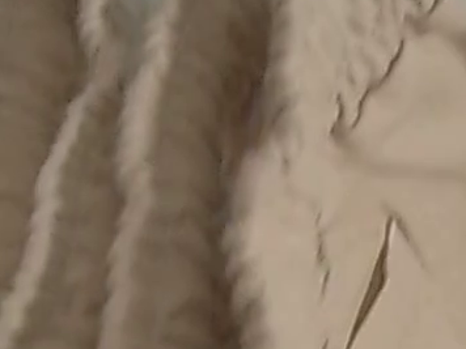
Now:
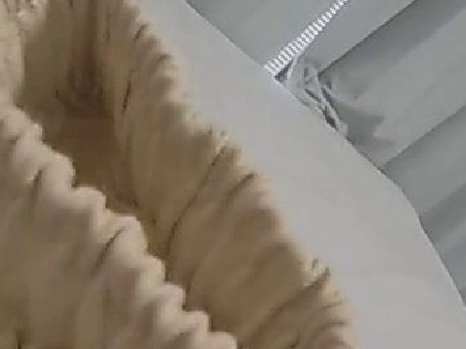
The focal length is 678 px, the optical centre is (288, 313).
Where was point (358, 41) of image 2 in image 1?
out of view
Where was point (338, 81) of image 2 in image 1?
out of view
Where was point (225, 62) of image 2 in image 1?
out of view
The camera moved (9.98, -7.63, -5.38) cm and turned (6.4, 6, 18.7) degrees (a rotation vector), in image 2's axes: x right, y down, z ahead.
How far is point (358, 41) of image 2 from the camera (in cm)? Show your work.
Same point in image 1: out of view, so can't triangulate
Estimated depth ~ 136.4 cm
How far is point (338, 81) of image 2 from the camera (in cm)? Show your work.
Same point in image 1: out of view, so can't triangulate
Estimated depth ~ 143.5 cm
